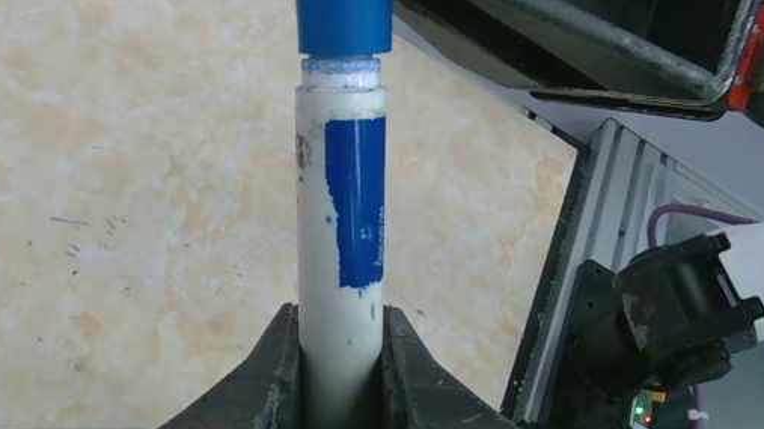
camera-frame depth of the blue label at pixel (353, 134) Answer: Close to 9.9 centimeters.
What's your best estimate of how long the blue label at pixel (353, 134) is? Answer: About 2.7 centimeters, I think.
